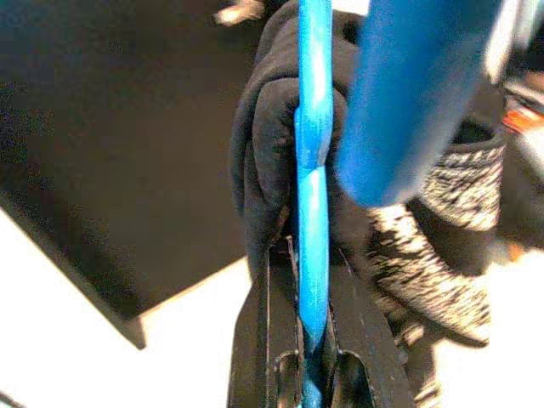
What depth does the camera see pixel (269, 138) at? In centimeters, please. 9cm.
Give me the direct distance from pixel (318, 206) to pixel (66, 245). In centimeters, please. 91cm.
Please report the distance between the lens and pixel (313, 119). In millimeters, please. 72mm.
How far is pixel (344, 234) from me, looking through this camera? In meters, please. 0.10m.
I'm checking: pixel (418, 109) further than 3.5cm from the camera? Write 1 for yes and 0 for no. 1
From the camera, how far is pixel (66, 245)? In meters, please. 0.82m.
